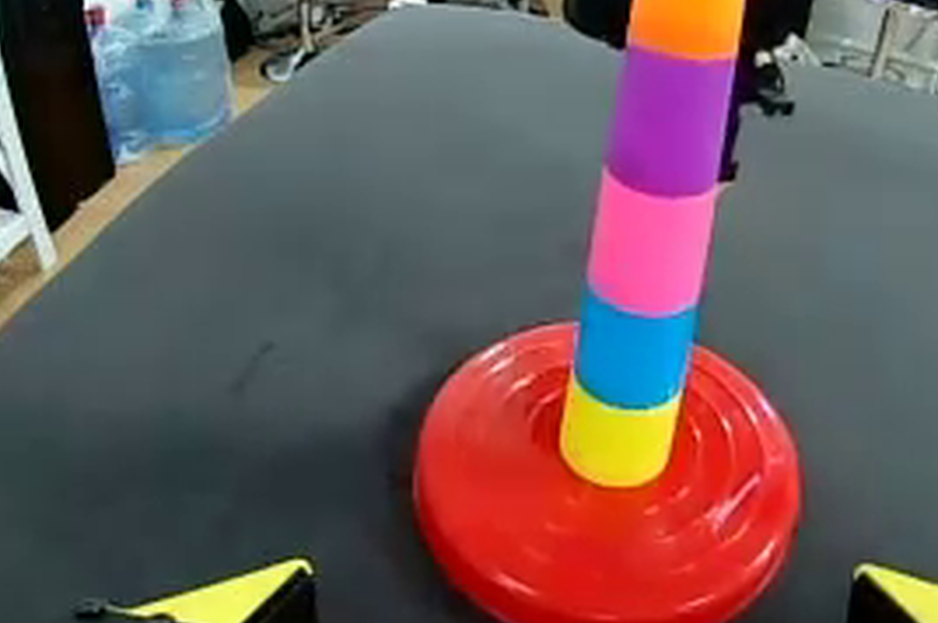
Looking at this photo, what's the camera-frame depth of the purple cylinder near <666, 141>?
approx. 21.9 centimetres
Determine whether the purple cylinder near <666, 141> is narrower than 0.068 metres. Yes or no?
yes
